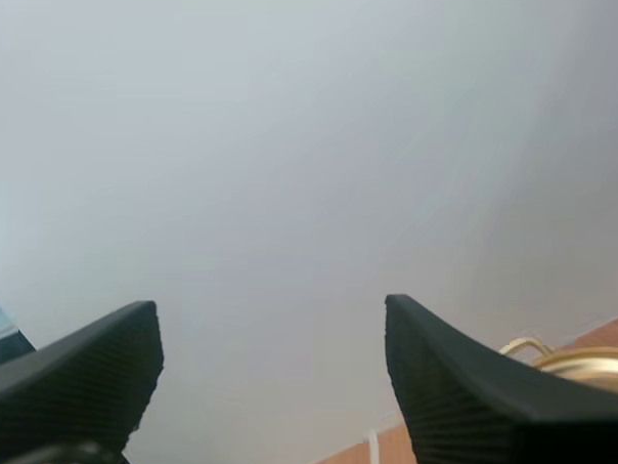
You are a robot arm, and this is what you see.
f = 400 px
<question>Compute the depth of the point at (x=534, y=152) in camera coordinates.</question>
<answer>The point at (x=534, y=152) sits about 17.5 inches away.</answer>
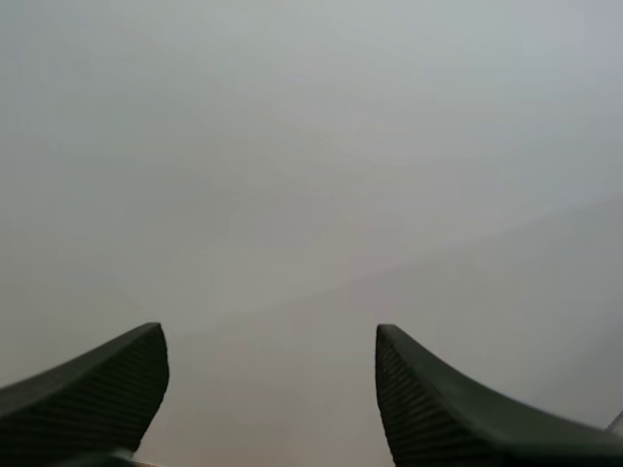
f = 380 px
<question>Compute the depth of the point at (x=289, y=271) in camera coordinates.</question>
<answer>The point at (x=289, y=271) sits about 14.8 inches away.</answer>
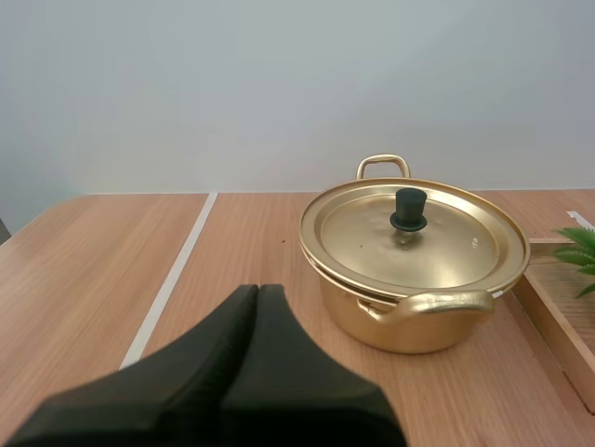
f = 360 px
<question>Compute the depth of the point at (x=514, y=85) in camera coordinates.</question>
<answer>The point at (x=514, y=85) sits about 16.5 inches away.</answer>
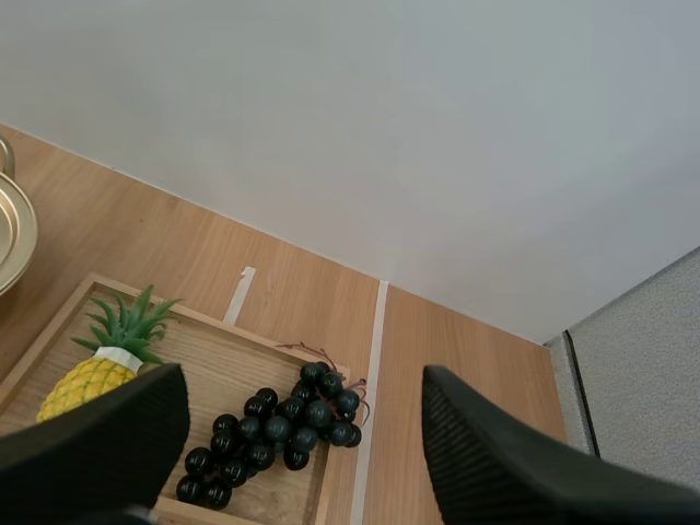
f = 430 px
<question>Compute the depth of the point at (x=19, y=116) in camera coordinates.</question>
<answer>The point at (x=19, y=116) sits about 17.8 inches away.</answer>
